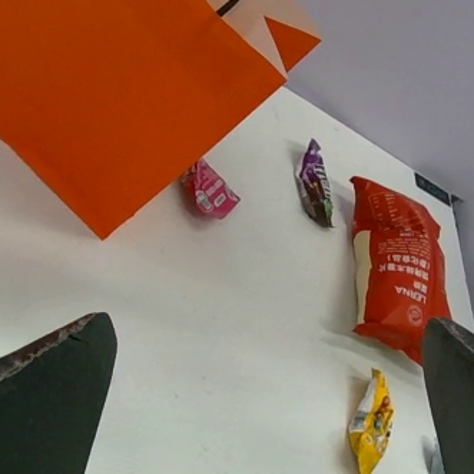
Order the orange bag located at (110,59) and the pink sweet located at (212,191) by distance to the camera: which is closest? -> the orange bag
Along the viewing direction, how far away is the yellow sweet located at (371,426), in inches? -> 26.1 in
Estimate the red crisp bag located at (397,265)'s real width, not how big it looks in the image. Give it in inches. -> 4.8 in
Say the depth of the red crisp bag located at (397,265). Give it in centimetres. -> 72.9 cm
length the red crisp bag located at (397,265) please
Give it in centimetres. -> 22.8 cm
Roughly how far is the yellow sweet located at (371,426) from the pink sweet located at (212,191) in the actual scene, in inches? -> 13.1 in
